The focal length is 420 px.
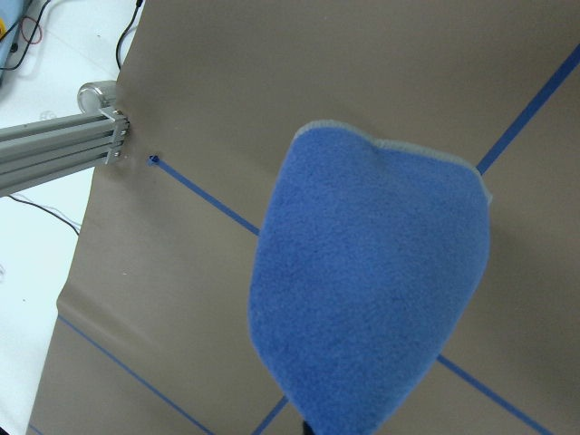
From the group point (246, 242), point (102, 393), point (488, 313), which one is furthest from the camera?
point (102, 393)

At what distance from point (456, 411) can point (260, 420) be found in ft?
0.973

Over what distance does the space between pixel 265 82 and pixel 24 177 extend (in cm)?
26.7

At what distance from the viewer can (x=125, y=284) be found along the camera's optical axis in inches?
25.60

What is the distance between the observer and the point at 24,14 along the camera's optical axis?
2.118 ft

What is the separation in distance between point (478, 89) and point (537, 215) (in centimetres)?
13.4

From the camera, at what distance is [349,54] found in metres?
0.411

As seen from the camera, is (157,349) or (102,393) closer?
(157,349)

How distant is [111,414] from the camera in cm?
80.5

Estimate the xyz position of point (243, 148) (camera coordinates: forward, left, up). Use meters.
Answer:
(0.490, 0.056, 0.080)

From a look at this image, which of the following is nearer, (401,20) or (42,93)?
(401,20)

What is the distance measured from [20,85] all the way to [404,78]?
26.32 inches

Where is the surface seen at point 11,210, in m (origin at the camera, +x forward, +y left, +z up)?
(0.856, 0.573, 0.011)

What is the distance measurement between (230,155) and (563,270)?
37.3cm

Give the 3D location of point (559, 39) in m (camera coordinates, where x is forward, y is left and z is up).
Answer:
(0.346, -0.223, 0.147)

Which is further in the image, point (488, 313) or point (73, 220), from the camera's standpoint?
point (73, 220)

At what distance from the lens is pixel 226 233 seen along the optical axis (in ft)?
1.786

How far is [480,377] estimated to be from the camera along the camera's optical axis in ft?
1.589

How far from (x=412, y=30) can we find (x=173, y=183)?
0.335 meters

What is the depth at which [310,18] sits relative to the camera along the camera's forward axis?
41.2 centimetres

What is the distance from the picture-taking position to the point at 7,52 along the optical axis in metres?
0.675

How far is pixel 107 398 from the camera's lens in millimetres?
787

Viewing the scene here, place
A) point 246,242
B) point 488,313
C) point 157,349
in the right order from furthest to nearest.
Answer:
1. point 157,349
2. point 246,242
3. point 488,313
